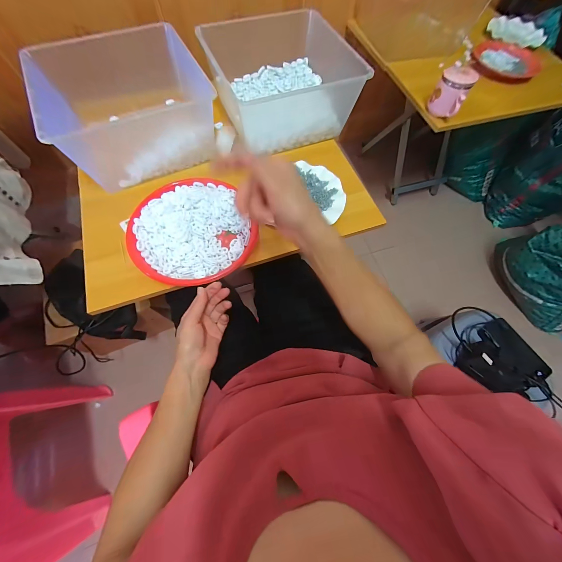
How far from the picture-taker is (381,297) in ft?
1.040

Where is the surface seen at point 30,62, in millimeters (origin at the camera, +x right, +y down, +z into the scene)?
(-481, -420, 472)

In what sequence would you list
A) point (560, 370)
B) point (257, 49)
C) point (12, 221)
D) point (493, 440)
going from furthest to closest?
point (560, 370) > point (257, 49) > point (12, 221) > point (493, 440)

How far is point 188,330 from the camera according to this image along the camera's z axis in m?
0.350

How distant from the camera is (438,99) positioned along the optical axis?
60.9cm

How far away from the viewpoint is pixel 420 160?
1113mm

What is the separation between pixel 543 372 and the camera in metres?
0.540

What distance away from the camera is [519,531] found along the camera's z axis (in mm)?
142

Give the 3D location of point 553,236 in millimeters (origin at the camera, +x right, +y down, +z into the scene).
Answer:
(854, -139, 770)

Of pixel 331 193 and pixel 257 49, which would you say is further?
pixel 257 49

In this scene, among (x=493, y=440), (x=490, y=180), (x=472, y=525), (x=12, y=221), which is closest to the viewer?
(x=472, y=525)

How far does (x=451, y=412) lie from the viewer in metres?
0.206

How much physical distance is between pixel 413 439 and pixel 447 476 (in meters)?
0.032

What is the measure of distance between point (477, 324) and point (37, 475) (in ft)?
4.224

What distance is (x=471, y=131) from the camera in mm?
998

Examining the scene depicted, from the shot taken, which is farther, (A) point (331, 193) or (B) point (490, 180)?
(B) point (490, 180)

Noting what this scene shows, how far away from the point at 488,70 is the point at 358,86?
57.9 centimetres

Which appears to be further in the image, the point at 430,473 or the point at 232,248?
the point at 232,248

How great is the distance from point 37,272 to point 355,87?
2.466 feet

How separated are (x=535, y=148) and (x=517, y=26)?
399mm

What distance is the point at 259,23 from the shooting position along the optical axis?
2.188 ft

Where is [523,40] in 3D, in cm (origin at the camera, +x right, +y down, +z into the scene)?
(78.9, -78.1, 79.8)

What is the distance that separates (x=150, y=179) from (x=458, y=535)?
665mm
